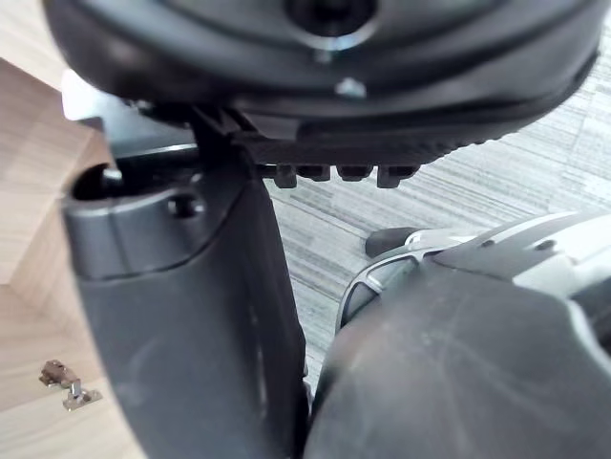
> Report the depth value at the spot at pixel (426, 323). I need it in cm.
~9.2 cm.
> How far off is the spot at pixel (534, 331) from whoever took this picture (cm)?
~6.3 cm.
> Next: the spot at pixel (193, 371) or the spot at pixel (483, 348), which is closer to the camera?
The spot at pixel (193, 371).
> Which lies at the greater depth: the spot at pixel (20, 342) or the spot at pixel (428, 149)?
The spot at pixel (20, 342).
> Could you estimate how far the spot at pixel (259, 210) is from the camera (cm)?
~6.2 cm.
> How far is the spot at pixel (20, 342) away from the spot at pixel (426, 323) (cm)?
~67.2 cm.
